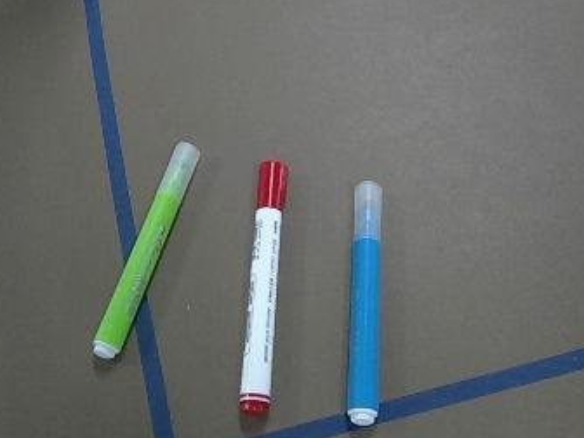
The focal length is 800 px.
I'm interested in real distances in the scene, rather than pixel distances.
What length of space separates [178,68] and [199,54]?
0.017m

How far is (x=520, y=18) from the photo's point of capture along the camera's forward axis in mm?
511

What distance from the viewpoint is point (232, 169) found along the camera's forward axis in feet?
1.585

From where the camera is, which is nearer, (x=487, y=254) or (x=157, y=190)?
(x=487, y=254)

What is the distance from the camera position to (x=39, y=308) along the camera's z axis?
0.456 metres

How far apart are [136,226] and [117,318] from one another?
61 mm

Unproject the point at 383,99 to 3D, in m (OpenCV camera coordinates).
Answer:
(0.056, -0.074, 0.494)

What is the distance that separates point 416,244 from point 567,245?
8.2 cm

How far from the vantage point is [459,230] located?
453 mm

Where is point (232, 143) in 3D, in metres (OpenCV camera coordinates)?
(-0.037, -0.047, 0.491)

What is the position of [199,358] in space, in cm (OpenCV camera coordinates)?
(-5.0, 7.5, 43.5)

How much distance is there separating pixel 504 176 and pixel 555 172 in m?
0.028

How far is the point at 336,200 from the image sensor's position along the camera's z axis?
468mm

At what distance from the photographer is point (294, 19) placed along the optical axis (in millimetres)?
527

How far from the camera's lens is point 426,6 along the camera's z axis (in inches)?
20.54

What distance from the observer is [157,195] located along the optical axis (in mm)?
469

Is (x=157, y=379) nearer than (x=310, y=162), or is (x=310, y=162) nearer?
(x=157, y=379)

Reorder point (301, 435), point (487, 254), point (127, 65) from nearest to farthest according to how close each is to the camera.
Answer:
point (301, 435), point (487, 254), point (127, 65)

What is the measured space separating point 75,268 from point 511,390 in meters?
0.249

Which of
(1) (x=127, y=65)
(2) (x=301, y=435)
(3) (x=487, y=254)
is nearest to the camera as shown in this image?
(2) (x=301, y=435)

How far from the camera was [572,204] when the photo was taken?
45.4cm

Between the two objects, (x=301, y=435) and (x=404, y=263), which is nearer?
(x=301, y=435)

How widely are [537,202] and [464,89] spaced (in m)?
0.085
